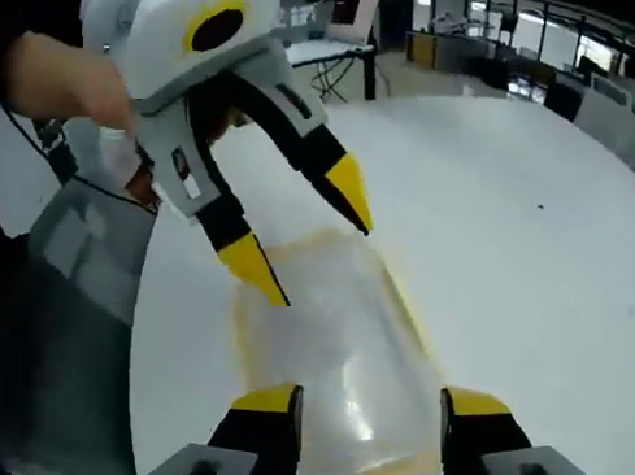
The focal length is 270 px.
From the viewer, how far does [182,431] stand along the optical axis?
187 mm

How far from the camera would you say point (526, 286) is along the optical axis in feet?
0.761

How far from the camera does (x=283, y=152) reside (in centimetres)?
16.4

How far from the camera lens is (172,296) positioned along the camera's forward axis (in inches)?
11.80

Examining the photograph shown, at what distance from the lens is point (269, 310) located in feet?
0.874

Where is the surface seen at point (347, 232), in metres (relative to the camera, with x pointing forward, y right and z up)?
(0.323, 0.035, 0.005)

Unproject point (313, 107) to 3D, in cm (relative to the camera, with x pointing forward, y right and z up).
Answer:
(14.8, -0.5, 7.6)

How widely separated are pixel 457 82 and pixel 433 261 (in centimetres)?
457.1

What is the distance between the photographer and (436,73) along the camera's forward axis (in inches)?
152.47

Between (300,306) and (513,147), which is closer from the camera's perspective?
(300,306)

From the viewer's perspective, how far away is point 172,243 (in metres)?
0.370

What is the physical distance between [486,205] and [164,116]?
37.5cm

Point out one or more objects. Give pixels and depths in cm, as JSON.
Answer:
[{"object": "yellow latches", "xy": [373, 471], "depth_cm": 14.7}]

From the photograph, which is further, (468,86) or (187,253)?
(468,86)

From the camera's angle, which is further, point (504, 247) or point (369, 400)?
point (504, 247)

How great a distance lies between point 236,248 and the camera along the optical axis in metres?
0.136

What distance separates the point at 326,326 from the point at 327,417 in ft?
0.276

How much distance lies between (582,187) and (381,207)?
0.424m
